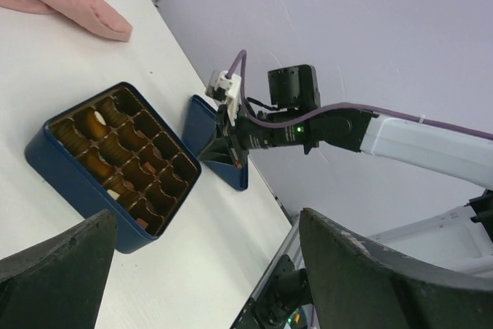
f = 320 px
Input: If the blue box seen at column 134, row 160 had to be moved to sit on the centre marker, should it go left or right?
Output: right
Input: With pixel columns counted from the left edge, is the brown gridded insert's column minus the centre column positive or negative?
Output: negative
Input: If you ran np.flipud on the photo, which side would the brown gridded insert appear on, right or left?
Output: left
